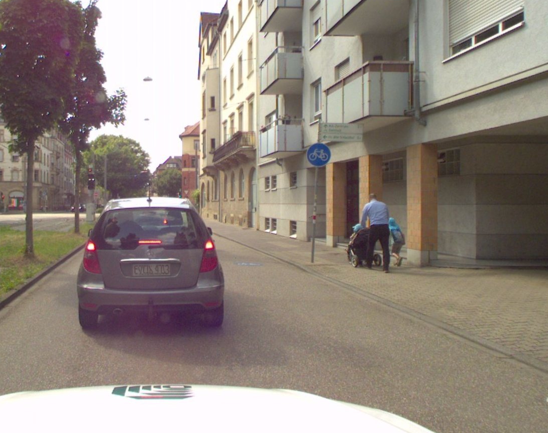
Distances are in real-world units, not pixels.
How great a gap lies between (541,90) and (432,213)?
3.93 metres

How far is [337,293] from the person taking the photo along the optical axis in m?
9.01

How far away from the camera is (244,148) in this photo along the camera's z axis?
27953 mm

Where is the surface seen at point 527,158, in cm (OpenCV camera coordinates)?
(552, -136, 1311)

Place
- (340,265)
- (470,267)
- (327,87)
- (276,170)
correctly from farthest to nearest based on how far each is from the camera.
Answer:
1. (276,170)
2. (327,87)
3. (340,265)
4. (470,267)

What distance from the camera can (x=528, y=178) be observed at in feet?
43.0

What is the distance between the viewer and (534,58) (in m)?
9.22

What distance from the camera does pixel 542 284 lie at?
384 inches

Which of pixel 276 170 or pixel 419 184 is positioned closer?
pixel 419 184

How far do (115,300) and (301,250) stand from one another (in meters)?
11.2

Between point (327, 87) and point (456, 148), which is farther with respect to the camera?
point (327, 87)

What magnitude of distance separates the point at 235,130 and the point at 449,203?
71.4 ft

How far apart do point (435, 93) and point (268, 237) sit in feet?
37.6

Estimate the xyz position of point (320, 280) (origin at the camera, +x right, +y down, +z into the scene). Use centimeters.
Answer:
(80, 126, 1054)

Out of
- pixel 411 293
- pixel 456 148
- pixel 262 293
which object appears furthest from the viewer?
pixel 456 148

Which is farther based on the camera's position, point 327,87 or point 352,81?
point 327,87

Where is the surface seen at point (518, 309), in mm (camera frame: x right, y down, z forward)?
(3198, 1250, 7957)

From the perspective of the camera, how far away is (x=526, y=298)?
862cm

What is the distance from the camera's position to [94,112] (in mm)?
19847

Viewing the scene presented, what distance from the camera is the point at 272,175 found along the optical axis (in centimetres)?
2468

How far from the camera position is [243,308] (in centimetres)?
712

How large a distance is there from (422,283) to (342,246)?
6.98 metres

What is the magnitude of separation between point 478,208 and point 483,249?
3.14 feet
